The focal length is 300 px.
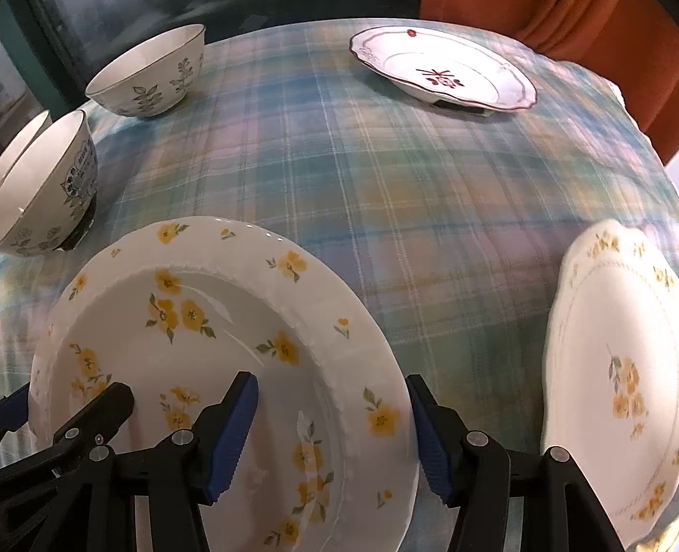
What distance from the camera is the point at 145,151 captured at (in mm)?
199

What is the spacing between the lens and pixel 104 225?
169 mm

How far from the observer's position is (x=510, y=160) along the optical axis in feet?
0.621

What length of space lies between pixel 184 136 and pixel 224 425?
8.91 inches

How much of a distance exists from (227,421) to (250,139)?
0.189 m

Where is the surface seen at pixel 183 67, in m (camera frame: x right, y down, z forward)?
(-0.125, -0.178, 0.177)

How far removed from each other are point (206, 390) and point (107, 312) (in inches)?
2.51

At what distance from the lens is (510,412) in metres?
0.120

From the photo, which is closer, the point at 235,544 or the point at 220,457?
the point at 220,457

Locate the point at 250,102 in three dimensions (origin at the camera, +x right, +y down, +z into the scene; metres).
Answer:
(-0.074, -0.151, 0.217)

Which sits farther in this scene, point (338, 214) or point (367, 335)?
point (338, 214)

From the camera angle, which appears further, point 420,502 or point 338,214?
point 338,214

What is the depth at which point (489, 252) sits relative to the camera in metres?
0.155

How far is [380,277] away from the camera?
0.491 feet

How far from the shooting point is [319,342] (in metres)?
0.098

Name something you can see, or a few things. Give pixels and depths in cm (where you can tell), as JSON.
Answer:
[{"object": "red-patterned plate", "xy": [445, 73], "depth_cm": 23.1}, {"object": "scalloped yellow-flowered plate", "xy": [620, 373]}]

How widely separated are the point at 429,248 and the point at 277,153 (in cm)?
11.7

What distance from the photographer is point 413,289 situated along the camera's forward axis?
147mm
